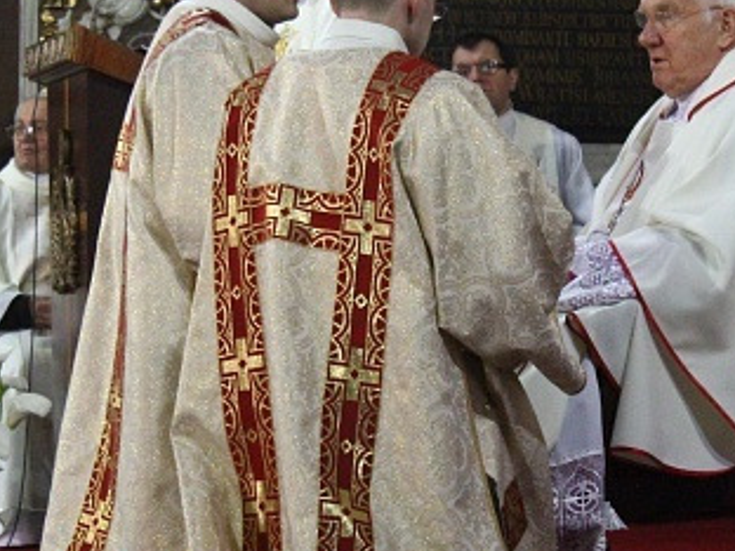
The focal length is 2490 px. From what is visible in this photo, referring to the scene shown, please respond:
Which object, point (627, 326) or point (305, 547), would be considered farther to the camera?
point (627, 326)

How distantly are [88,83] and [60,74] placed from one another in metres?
0.22

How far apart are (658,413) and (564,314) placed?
287mm

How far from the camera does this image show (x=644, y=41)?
569 cm

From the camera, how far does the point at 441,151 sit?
4.35m

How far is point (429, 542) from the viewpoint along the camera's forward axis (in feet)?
13.9

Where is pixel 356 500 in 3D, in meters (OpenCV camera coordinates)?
(-0.02, 0.39, 4.28)

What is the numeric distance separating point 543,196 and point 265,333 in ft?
1.80

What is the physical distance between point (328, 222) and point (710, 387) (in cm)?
107

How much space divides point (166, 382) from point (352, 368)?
50 centimetres

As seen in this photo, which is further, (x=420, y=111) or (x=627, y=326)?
(x=627, y=326)

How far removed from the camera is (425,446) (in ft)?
14.0

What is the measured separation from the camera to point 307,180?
4.41 meters

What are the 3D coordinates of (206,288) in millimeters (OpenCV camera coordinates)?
(-295, 24, 4553)

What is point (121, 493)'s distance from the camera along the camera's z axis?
15.1ft

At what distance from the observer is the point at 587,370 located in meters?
5.10

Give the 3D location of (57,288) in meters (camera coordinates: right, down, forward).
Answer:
(-0.83, 0.03, 6.69)

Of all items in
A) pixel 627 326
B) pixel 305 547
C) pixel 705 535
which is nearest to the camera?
pixel 305 547

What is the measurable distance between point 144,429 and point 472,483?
0.70m

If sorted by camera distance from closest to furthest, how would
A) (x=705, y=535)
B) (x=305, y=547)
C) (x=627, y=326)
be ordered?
(x=305, y=547) → (x=627, y=326) → (x=705, y=535)

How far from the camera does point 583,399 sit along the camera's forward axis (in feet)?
16.2

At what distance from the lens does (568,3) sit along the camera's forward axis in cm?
962
